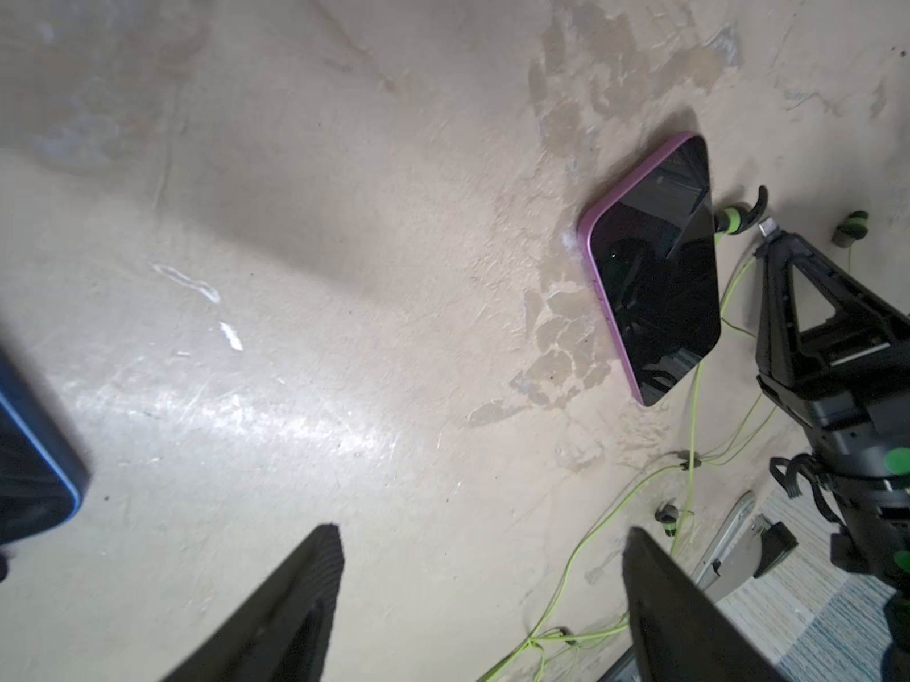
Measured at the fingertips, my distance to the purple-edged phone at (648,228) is 14.6cm.
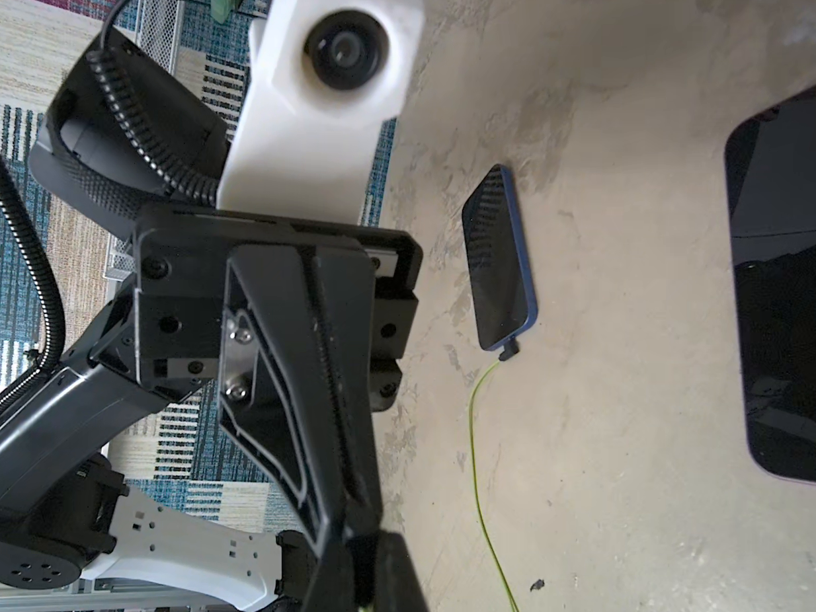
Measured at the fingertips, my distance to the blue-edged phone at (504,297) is 31.3cm.
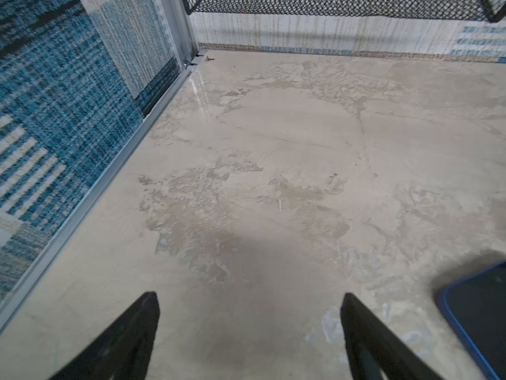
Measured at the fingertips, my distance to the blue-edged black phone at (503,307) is 16.7cm.
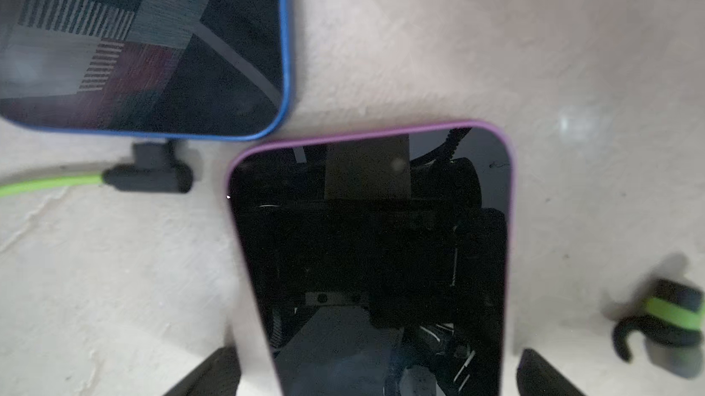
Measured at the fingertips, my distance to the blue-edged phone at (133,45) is 10.4cm.
